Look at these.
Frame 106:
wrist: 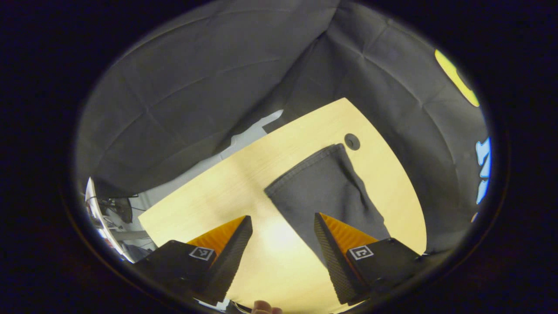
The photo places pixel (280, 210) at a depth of 0.275 metres.
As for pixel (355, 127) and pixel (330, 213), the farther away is pixel (355, 127).
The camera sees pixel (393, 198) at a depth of 0.324 metres.
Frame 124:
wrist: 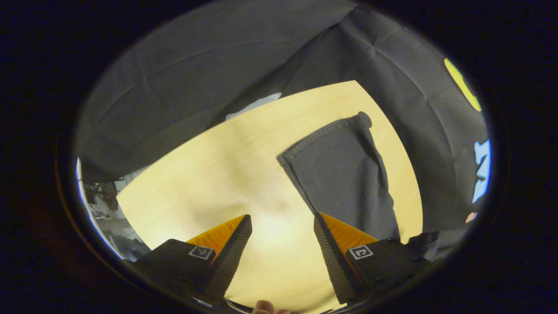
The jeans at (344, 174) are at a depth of 0.274 metres.
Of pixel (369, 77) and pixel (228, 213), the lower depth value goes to pixel (228, 213).
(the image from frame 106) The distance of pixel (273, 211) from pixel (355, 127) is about 0.362 metres.
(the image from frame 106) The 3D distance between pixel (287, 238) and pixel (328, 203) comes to 0.131 metres.
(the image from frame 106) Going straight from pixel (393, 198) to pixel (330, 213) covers 0.261 metres.
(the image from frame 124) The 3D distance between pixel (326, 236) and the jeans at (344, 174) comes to 0.212 metres.
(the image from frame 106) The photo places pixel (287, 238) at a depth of 0.258 metres.
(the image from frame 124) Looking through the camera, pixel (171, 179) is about 0.190 metres away.
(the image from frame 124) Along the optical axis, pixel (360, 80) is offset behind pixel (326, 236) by 0.439 metres.
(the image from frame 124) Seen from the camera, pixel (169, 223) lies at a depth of 0.171 metres.
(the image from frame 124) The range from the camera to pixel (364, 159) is 0.288 metres.
